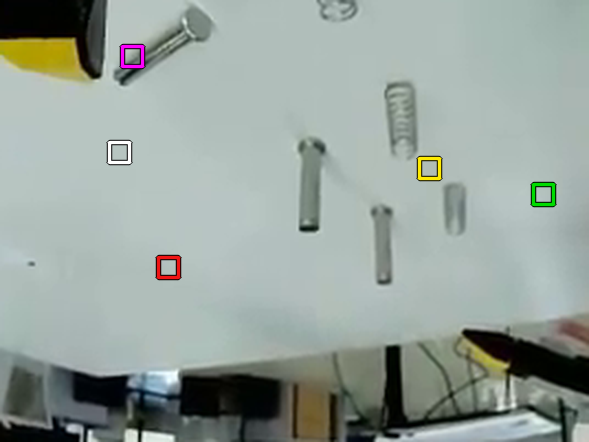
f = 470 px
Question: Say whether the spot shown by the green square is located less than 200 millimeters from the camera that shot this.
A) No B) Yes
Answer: A) No

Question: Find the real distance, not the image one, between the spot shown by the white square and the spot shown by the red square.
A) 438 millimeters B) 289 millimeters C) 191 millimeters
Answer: C) 191 millimeters

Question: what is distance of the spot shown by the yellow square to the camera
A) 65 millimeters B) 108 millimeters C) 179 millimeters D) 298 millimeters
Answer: D) 298 millimeters

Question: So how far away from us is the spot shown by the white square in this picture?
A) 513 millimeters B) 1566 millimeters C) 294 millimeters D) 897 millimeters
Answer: C) 294 millimeters

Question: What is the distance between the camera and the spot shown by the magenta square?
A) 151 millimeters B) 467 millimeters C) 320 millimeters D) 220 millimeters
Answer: D) 220 millimeters

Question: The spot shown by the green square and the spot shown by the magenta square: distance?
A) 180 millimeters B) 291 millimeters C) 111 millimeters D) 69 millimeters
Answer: B) 291 millimeters

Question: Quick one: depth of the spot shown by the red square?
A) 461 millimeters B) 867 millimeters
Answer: A) 461 millimeters

